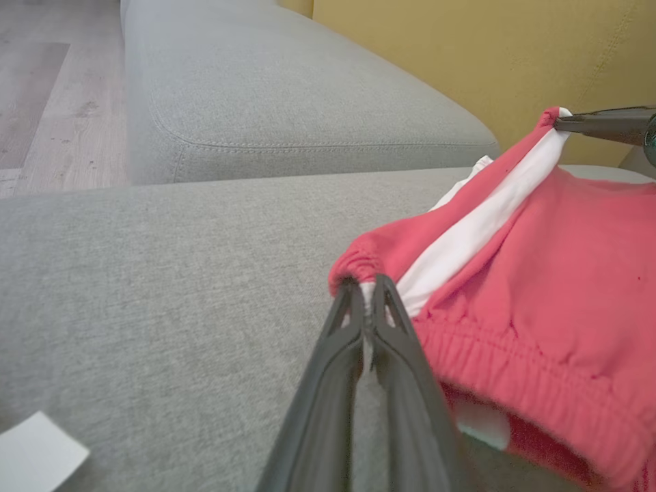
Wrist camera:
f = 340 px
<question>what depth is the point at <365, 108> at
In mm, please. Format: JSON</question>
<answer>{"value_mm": 470}</answer>
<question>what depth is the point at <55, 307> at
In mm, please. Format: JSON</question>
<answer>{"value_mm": 136}</answer>
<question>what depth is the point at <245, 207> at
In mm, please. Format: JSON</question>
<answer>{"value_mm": 211}</answer>
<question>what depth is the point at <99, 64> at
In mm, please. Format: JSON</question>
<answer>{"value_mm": 1480}</answer>
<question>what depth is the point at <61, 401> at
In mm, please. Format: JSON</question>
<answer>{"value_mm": 108}</answer>
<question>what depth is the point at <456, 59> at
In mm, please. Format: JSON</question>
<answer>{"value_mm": 690}</answer>
